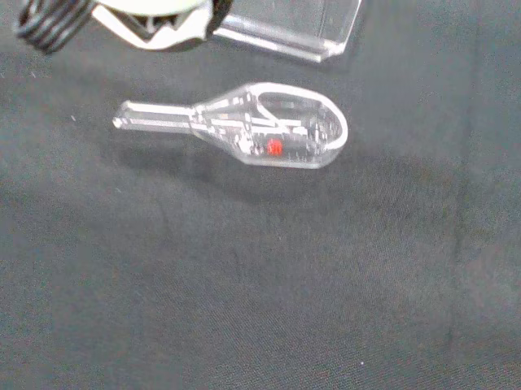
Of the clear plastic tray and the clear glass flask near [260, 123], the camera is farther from the clear plastic tray.
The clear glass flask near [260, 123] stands 28 millimetres high.
